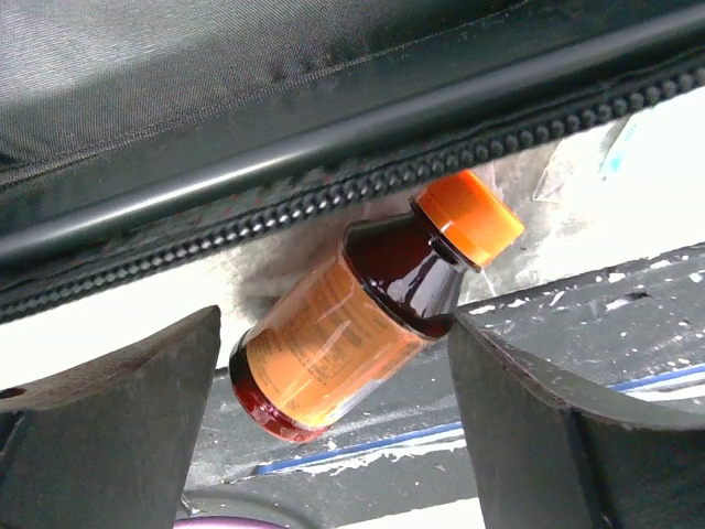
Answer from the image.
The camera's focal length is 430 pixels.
L/R of the brown bottle w.r.t. gripper: right
L/R of the orange cap w.r.t. gripper: right
